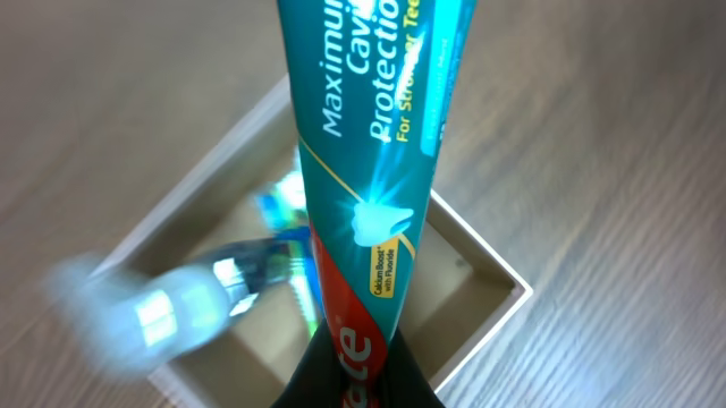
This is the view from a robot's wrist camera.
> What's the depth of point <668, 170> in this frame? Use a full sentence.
From the lens, point <668, 170> is about 12.5 inches away.
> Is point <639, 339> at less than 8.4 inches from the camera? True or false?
false
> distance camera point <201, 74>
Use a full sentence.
Point <201, 74> is at a depth of 12.8 inches.
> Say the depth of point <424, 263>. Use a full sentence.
The camera depth at point <424, 263> is 12.4 inches.
